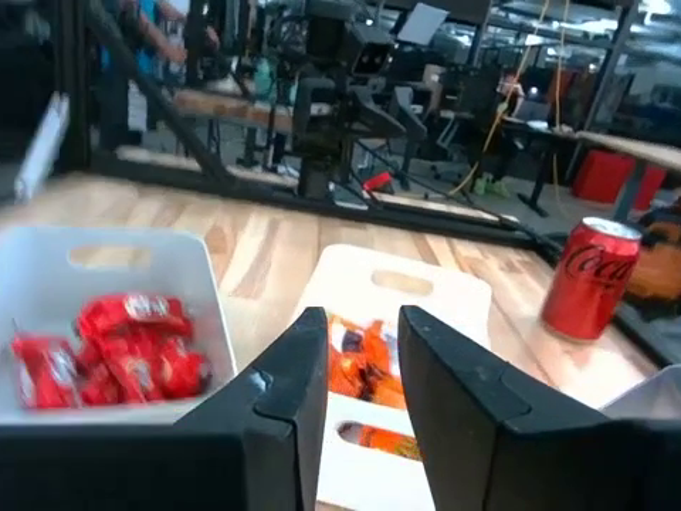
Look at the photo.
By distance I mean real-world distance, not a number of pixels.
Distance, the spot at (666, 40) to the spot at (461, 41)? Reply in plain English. The spot at (461, 41) lies at a distance from the spot at (666, 40) of about 6.9 ft.
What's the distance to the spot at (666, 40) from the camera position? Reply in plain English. The z-distance from the camera to the spot at (666, 40) is 15.4 ft.
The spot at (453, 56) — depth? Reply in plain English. From the lens, the spot at (453, 56) is about 15.1 ft away.
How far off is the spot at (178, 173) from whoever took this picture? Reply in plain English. The spot at (178, 173) appears at a camera distance of 2.3 ft.
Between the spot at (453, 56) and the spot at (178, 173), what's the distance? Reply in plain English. The direct distance between the spot at (453, 56) and the spot at (178, 173) works out to 14.8 ft.
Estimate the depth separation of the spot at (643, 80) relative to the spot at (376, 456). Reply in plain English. Behind the spot at (376, 456), at a greater camera distance, sits the spot at (643, 80), by 15.1 ft.
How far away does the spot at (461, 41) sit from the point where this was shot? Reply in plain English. Looking through the camera, the spot at (461, 41) is about 14.9 ft away.
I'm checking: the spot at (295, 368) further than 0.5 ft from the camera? no
